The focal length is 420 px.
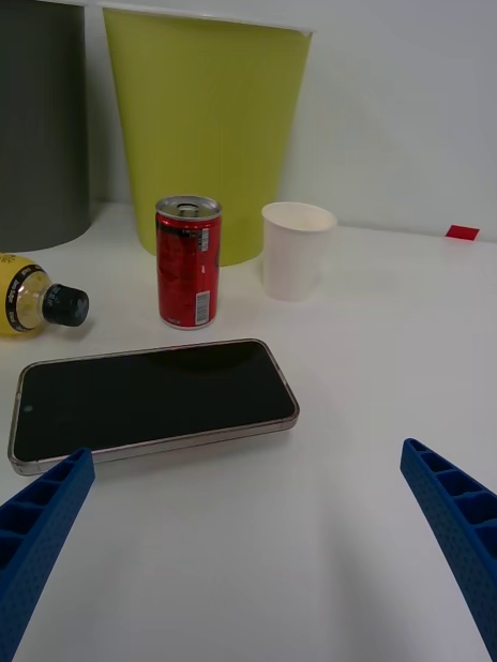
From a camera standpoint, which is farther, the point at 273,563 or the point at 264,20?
the point at 264,20

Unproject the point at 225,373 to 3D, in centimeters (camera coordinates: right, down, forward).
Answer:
(-1.5, 2.8, 28.0)

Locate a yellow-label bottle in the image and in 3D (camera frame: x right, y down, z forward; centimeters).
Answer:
(25, 296), at (-17.0, -2.7, 31.9)

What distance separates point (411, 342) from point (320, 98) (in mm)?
335

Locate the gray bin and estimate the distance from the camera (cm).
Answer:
[36, 120], 39.4 cm

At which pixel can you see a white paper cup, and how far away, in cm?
(296, 250), 38.8 cm

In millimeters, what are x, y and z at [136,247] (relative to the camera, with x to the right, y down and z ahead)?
(-132, -98, 496)

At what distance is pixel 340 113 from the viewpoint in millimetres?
533

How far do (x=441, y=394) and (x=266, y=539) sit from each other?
193 mm

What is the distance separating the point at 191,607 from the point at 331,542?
81mm

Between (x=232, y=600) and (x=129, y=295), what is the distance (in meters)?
0.29

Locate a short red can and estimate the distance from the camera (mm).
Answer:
[187, 264], 334 mm

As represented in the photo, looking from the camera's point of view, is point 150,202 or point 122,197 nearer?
point 150,202

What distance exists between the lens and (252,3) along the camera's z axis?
472 millimetres

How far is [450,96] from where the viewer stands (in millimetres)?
515

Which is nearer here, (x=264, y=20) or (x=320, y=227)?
(x=320, y=227)

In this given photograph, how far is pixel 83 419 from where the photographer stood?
0.24 metres

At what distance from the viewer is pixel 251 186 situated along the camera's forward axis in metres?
0.43

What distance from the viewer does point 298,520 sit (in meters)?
0.24

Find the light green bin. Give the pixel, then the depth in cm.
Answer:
(207, 131), 38.2 cm

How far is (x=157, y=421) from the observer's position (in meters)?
0.24

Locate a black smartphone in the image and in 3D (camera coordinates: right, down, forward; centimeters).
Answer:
[153,397], at (-5.8, 4.1, 25.7)

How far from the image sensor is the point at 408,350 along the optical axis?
1.250 feet
